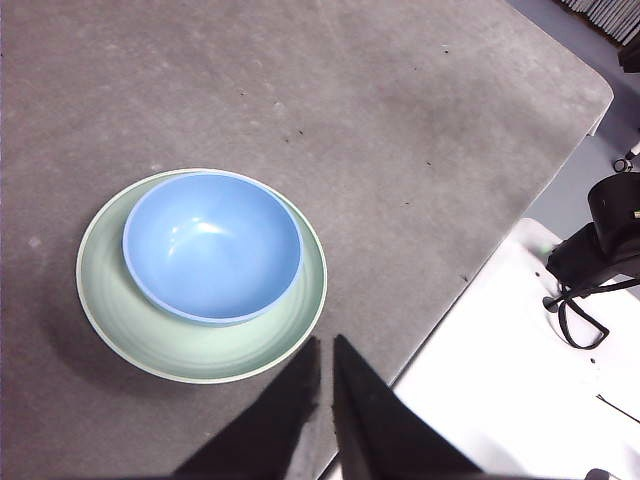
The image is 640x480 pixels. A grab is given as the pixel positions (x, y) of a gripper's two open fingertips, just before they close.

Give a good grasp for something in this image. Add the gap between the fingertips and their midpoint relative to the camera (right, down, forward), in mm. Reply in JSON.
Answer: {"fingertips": [[56, 244], [172, 272]], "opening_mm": 89, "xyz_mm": [-169, 15, 364]}

